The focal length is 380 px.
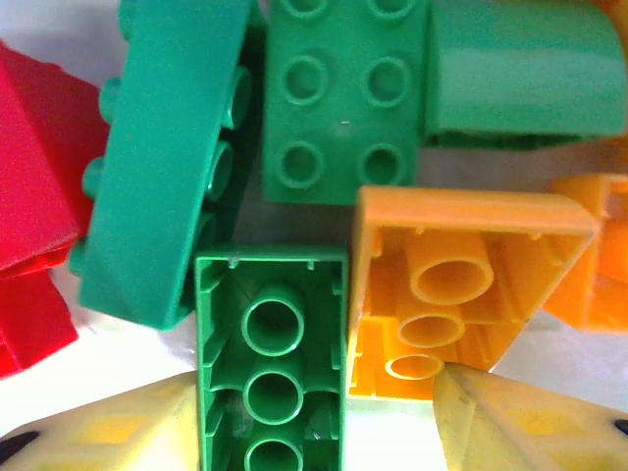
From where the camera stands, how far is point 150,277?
6.8 centimetres

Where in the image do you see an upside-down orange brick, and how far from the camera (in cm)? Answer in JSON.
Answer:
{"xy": [461, 285], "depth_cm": 6.6}

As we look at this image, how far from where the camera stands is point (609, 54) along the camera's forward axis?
0.06 metres

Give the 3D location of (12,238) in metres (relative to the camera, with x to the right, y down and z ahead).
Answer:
(-0.057, 0.001, 0.070)

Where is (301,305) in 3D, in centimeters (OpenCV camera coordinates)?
(-0.3, 1.4, 7.5)

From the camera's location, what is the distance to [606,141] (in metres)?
0.09

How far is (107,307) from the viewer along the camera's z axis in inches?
2.73

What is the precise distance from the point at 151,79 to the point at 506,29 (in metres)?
0.06

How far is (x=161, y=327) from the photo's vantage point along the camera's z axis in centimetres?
7.0

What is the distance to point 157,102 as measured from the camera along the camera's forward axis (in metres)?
0.07

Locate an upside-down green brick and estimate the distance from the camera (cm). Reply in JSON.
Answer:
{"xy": [272, 334], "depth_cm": 7.7}

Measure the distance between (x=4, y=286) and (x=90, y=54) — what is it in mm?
60

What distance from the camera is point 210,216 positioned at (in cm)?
7.5

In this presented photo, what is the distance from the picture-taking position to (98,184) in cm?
6.8

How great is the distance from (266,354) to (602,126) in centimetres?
7.1

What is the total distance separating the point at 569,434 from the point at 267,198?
66mm
